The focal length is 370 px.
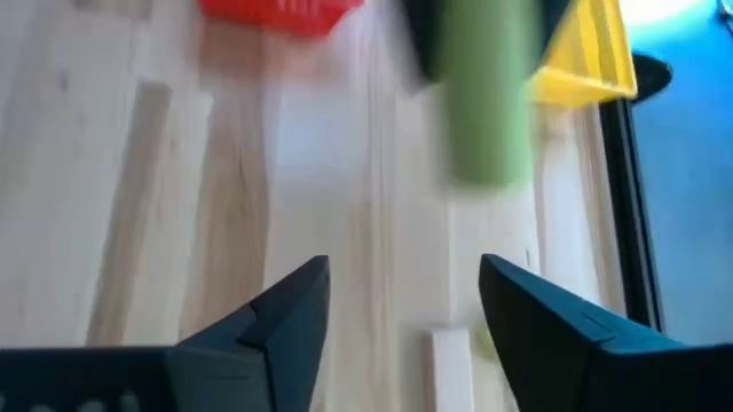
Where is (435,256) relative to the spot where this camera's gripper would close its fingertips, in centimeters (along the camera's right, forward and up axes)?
(3.6, 16.7, -1.9)

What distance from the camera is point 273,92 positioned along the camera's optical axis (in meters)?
0.26

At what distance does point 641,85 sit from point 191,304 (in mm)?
462

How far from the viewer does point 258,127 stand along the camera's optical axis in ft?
0.82

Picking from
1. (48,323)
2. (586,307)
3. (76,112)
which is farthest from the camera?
(76,112)

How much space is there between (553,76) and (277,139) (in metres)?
0.22

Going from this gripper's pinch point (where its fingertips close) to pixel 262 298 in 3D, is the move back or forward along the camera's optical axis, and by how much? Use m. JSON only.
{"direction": "back", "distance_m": 0.032}

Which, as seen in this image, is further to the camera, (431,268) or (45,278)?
(431,268)

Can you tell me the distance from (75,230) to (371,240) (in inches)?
6.86

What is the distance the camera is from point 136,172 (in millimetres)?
219

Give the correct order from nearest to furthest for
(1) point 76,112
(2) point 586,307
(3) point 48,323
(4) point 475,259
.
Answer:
1. (2) point 586,307
2. (3) point 48,323
3. (1) point 76,112
4. (4) point 475,259

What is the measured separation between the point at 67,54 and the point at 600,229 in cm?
42.6

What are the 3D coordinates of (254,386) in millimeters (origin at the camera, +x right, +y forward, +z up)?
(-18, 55, -27)

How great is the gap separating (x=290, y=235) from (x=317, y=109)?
0.307 feet

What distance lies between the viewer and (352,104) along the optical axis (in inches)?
10.98

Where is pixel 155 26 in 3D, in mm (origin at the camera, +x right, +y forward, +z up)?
(-143, 241, 118)

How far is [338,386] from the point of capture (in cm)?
23.4

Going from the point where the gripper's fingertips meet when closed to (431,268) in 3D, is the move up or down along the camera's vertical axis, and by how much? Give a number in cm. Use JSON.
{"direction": "down", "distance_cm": 2.7}

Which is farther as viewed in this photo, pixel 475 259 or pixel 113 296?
pixel 475 259

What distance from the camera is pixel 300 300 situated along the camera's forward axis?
76mm

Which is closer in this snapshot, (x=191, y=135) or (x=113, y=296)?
(x=113, y=296)

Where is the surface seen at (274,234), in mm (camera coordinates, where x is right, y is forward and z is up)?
(-64, 240, -18)

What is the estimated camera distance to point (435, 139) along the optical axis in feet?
0.98

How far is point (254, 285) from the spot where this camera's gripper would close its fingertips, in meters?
0.15

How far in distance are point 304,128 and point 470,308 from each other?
0.587ft

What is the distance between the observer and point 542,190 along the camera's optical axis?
0.33m

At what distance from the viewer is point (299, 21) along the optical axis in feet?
0.83
